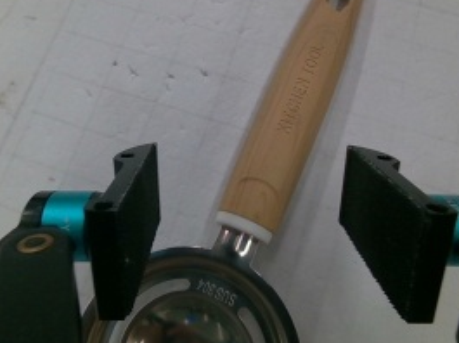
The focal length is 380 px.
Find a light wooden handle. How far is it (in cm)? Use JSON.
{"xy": [298, 103], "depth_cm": 13.4}
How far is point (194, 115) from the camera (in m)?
0.154
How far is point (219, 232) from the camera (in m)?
0.129
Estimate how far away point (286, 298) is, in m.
0.134
